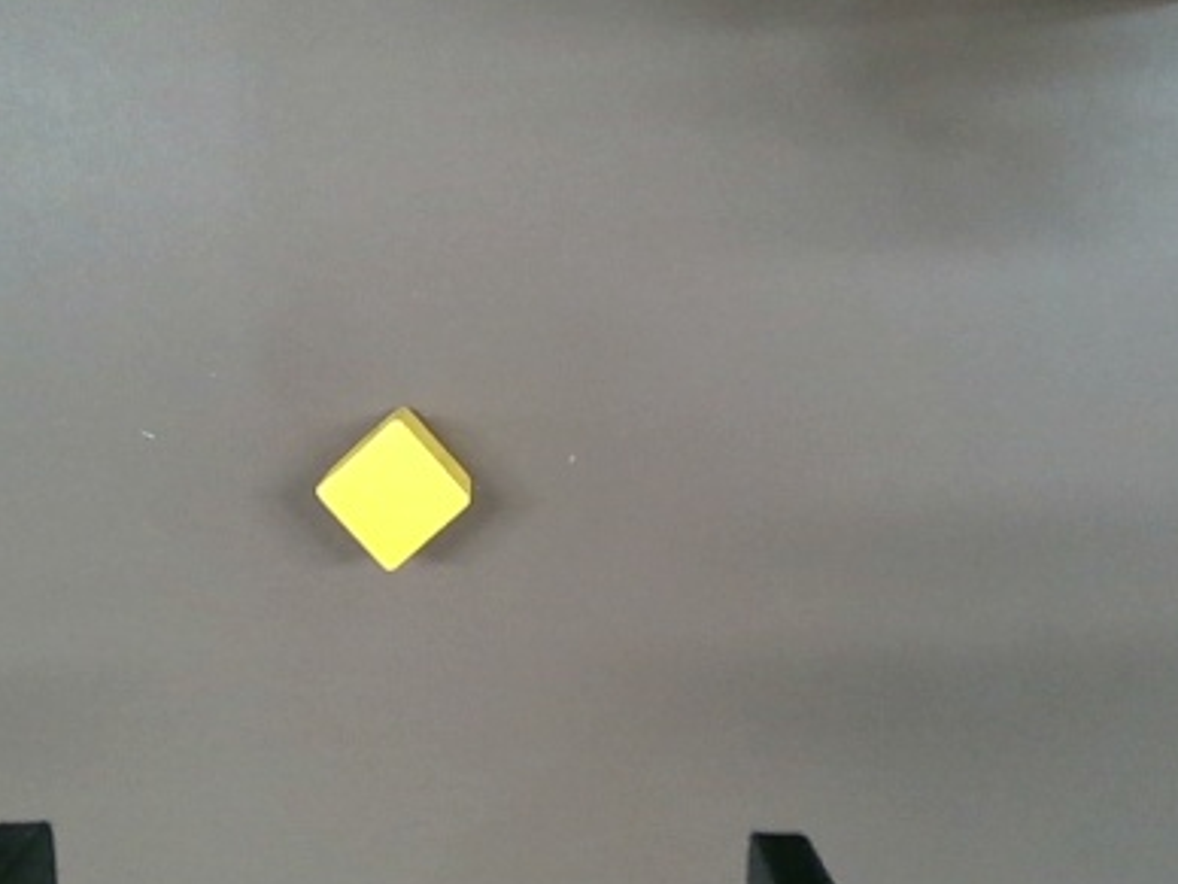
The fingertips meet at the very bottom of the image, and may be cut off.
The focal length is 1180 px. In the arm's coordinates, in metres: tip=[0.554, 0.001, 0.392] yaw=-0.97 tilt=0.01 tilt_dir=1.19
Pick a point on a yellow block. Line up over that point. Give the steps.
Yellow block: at (399, 487)
Where the gripper would land: (460, 483)
Offset right in the picture ≈ -0.026 m
Offset up in the picture ≈ -0.001 m
Picture right, in the arm's axes = (cos(yaw), sin(yaw)) = (cos(-0.97), sin(-0.97)) = (0.565, -0.825)
Picture up, in the arm's axes = (-sin(yaw), cos(yaw)) = (0.825, 0.565)
Move = offset right × picture right + offset up × picture up = -0.026 × (0.565, -0.825) + (-0.001) × (0.825, 0.565) = (-0.016, 0.021) m
Target = tip + move = (0.554, 0.001) + (-0.016, 0.021) = (0.538, 0.022) m
Distance to move = √((-0.016)² + 0.021²) = 0.026 m
Lined up before the move (within 0.02 m)? 0.026 ≥ 0.02, so no
